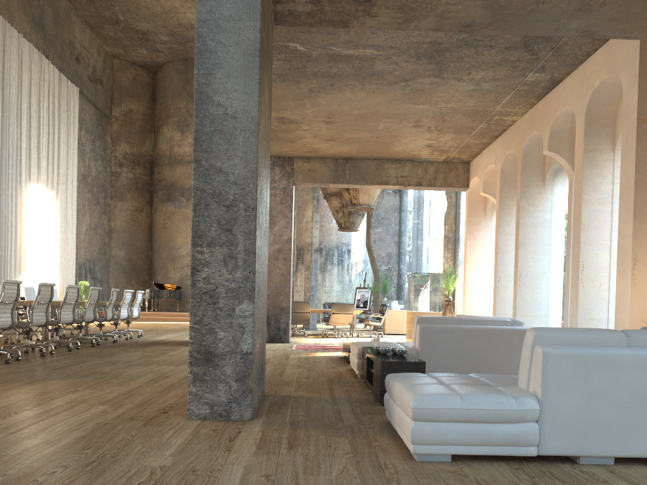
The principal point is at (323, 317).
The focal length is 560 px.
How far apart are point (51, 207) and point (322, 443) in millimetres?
18738

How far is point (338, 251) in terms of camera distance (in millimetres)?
25000

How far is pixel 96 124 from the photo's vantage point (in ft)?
75.4

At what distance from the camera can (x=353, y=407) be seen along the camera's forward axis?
4.43m

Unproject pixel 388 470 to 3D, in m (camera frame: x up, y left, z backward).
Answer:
(-0.76, -0.32, -2.76)

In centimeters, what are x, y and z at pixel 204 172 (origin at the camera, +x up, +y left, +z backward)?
(99, 81, -380)

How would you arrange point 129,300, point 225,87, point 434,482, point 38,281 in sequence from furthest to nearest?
point 38,281 → point 129,300 → point 225,87 → point 434,482

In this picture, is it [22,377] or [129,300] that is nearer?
[22,377]

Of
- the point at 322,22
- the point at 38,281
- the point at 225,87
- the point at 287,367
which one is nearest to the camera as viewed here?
the point at 225,87

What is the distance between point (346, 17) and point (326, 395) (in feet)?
10.7

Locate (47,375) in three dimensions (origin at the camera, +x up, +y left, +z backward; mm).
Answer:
(-607, 2898, -5821)

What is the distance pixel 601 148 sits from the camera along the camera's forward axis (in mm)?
6726

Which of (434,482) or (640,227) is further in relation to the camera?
(640,227)

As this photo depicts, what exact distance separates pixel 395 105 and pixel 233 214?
18.0 ft

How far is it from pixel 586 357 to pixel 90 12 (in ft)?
77.7

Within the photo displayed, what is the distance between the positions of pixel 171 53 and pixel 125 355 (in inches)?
798

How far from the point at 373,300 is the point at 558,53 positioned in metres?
13.6

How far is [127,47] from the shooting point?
77.4 feet

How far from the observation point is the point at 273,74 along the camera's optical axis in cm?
737

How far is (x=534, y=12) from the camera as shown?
179 inches

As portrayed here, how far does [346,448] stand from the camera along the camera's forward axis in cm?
315

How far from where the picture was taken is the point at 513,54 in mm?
6605

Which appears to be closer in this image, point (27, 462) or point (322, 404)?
point (27, 462)
